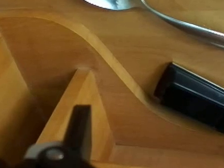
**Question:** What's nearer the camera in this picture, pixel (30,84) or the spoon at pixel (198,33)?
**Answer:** Should be the spoon at pixel (198,33).

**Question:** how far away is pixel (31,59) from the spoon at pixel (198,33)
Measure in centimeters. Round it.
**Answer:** ~20 centimeters

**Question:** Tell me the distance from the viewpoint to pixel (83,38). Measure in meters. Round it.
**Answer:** Maybe 0.41 meters.

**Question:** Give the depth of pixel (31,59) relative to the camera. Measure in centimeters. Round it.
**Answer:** 46 centimeters.

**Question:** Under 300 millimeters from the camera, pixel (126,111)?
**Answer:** No

